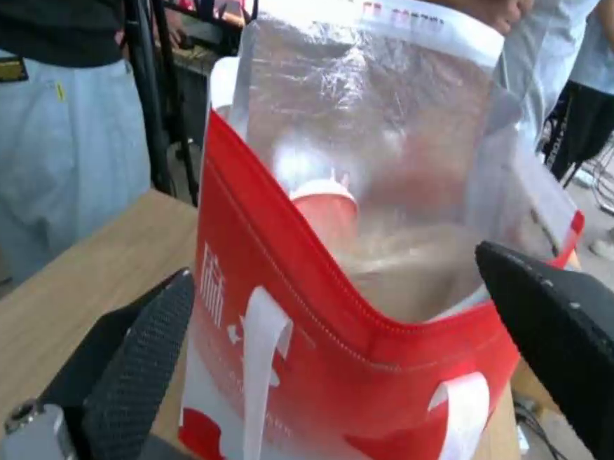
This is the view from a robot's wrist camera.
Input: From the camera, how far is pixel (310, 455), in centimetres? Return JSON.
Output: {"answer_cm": 19.5}
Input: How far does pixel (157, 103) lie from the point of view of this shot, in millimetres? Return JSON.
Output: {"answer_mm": 852}
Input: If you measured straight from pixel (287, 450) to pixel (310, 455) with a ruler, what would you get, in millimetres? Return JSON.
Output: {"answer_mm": 16}
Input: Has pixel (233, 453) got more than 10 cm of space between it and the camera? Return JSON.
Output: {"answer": true}
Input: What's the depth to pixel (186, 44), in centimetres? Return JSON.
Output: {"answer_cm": 130.8}
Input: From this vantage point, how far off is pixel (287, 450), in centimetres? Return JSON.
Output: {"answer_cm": 20.2}
